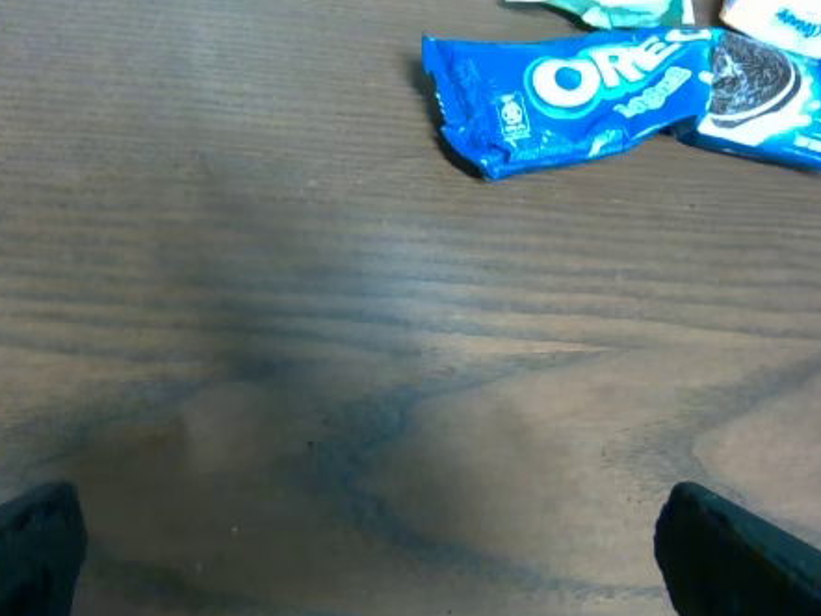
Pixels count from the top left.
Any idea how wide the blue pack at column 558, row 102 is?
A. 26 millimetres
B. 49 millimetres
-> B. 49 millimetres
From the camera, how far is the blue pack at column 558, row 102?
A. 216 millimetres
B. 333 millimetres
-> A. 216 millimetres
